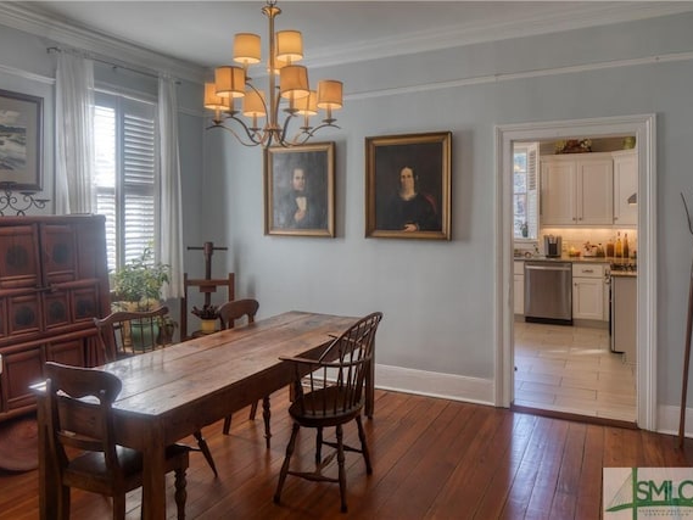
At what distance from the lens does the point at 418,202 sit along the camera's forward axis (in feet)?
14.6

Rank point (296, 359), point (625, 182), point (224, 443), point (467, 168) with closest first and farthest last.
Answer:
point (296, 359) < point (224, 443) < point (467, 168) < point (625, 182)

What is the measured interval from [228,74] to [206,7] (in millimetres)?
1267

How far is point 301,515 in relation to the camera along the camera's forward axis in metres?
2.70

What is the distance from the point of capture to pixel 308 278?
4988 mm

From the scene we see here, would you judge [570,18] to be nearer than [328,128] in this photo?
Yes

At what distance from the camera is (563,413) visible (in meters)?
4.06

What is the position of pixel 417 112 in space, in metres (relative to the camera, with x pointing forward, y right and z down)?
(4.45, 0.58, -1.20)

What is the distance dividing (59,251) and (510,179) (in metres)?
3.25

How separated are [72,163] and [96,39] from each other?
1042 millimetres

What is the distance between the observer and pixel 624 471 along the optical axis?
3190mm

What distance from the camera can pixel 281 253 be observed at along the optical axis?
201 inches

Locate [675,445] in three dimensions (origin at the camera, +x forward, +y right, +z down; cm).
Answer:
(354, 212, 119)

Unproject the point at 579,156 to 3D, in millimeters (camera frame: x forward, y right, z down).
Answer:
(7721, 3276, -1459)

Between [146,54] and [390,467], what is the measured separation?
3881mm

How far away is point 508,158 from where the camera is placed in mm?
4179

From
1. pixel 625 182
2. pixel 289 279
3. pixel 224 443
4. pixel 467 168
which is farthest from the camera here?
pixel 625 182

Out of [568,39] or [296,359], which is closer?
[296,359]

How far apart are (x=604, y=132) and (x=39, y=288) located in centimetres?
391

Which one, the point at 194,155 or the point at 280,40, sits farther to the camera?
the point at 194,155

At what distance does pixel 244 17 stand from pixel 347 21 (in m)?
0.75

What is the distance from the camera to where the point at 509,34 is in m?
4.09

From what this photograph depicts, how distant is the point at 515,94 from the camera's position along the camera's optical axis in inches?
162
